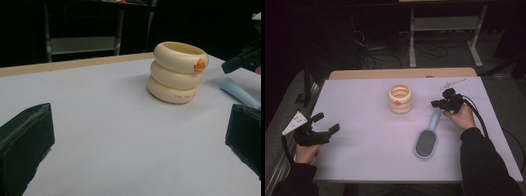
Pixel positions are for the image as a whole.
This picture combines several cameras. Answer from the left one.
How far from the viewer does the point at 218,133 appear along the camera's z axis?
298mm

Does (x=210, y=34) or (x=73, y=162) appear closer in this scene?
(x=73, y=162)

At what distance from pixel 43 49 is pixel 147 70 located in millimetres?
1390

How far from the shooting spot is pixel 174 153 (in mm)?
246

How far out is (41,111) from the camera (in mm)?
76

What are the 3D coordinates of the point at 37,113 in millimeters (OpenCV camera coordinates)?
(-40, 6, 74)

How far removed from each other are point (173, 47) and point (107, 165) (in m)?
0.269

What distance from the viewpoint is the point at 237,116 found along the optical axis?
82 mm

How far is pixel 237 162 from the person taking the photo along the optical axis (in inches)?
9.83

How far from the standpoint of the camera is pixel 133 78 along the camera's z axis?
0.431 m

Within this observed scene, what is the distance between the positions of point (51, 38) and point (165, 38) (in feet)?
3.318

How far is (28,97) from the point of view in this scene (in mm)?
299

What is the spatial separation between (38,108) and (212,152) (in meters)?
0.253

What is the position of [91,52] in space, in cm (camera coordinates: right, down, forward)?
(-41.5, -49.2, 187.6)

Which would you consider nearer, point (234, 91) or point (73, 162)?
point (73, 162)

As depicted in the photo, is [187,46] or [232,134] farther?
[187,46]

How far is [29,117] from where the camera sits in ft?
0.226

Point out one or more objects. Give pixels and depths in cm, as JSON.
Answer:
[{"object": "holder", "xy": [177, 73], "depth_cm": 31.8}]
